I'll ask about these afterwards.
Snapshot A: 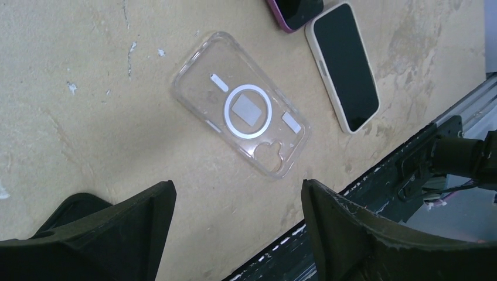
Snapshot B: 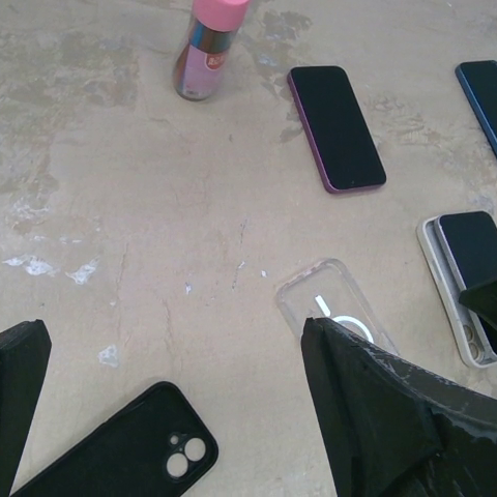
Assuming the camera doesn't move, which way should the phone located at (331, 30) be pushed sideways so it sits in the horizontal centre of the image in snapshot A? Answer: left
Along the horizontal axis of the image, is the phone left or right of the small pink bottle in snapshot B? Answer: right
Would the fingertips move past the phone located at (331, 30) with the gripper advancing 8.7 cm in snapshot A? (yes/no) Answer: No.
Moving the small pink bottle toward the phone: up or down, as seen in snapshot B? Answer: down
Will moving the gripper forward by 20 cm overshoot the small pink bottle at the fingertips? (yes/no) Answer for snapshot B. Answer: No.
